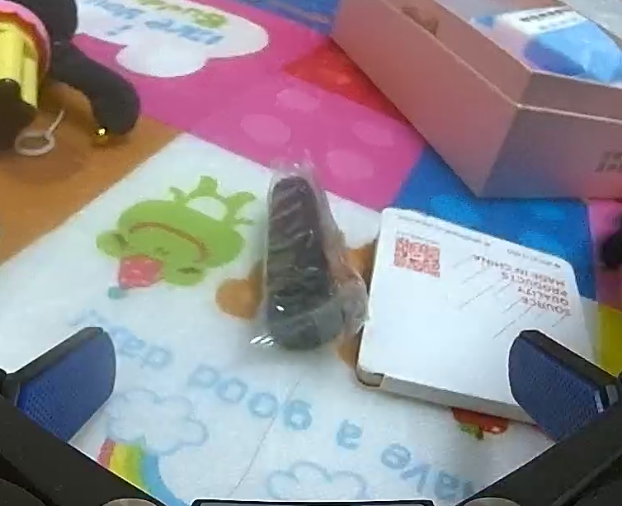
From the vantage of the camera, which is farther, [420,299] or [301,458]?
[420,299]

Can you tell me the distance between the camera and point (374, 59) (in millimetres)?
361

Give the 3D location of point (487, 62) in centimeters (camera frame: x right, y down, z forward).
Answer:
(8.3, -8.8, 27.2)

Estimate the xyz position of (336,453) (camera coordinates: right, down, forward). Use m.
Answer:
(0.006, 0.052, 0.153)

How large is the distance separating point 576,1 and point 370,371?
3.383 ft

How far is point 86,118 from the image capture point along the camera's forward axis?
0.257m

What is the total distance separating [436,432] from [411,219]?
0.091 meters

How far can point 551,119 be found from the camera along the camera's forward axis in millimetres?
267

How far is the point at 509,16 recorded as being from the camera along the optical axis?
40.3 cm

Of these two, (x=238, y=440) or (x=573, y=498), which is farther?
(x=238, y=440)

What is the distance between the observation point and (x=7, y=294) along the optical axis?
0.169 m

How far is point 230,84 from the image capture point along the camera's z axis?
1.030ft

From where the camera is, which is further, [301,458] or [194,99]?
[194,99]

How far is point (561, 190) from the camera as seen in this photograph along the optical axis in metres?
0.304

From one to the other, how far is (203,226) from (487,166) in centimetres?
13.7

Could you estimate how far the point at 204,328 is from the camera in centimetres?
17.9

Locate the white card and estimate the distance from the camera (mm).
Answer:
(473, 299), 202 mm

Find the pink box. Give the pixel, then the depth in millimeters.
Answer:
(521, 79), 254 millimeters

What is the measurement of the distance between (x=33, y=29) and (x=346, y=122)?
0.161 metres
